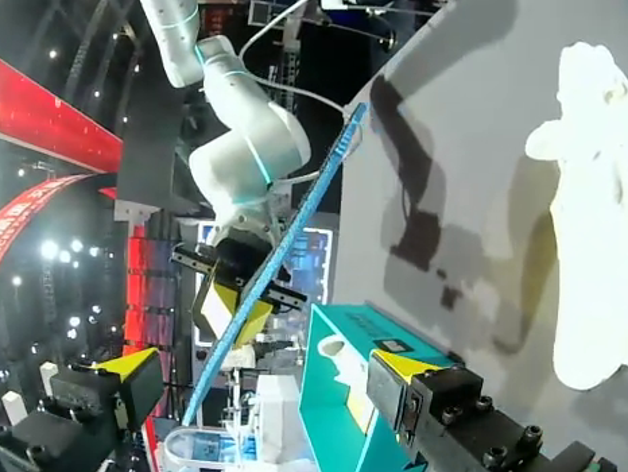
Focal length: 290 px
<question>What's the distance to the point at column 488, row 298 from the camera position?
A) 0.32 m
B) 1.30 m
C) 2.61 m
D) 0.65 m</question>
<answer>A</answer>
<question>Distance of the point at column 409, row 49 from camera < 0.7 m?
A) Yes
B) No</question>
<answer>A</answer>
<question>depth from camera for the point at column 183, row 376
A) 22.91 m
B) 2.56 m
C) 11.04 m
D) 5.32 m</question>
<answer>D</answer>
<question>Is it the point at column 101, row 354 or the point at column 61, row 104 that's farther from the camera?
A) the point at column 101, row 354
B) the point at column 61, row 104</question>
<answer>A</answer>
